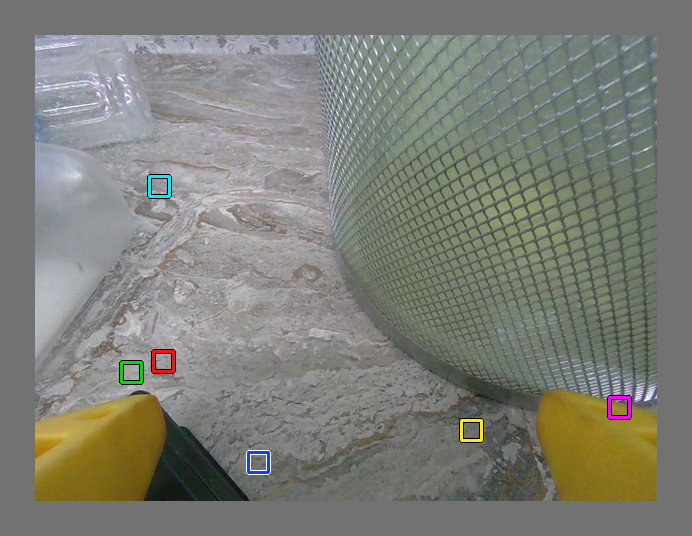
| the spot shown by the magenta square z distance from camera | 3.1 inches |
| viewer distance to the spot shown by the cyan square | 9.3 inches |
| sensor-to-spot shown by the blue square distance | 5.6 inches |
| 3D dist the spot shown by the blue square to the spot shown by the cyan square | 7.0 inches |
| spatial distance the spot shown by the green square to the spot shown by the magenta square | 6.8 inches |
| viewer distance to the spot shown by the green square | 6.4 inches |
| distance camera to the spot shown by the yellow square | 5.9 inches |
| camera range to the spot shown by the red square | 6.5 inches |
